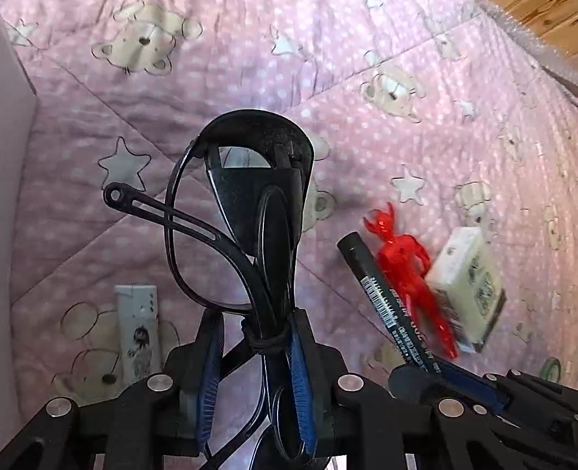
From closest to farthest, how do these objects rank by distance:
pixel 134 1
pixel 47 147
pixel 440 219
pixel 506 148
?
pixel 47 147 → pixel 134 1 → pixel 440 219 → pixel 506 148

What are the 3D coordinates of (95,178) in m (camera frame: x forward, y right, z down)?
(0.142, -0.093, -0.028)

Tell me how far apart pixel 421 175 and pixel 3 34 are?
25.2 centimetres

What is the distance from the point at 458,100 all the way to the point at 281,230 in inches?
10.12

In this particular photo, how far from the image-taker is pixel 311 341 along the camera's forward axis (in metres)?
0.098

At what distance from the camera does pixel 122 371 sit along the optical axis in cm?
13.5

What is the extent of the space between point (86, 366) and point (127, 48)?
172mm

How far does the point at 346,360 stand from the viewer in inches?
7.18

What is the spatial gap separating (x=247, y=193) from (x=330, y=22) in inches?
7.57

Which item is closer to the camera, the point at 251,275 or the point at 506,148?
the point at 251,275

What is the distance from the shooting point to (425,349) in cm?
15.9

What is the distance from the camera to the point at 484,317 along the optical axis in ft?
0.666

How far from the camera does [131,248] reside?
145mm

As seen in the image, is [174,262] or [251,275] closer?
[251,275]

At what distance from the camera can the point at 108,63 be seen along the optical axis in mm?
149

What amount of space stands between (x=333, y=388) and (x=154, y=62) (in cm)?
18.0

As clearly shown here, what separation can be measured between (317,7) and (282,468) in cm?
28.0

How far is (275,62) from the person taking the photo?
0.190m

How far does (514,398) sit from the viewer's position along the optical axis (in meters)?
0.132

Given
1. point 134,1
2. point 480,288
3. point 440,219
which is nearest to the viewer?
point 134,1

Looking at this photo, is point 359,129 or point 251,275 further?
point 359,129

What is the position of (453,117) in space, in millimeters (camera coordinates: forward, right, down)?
(252, 143, -99)

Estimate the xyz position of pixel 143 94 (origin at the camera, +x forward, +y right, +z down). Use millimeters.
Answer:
(156, -76, -75)
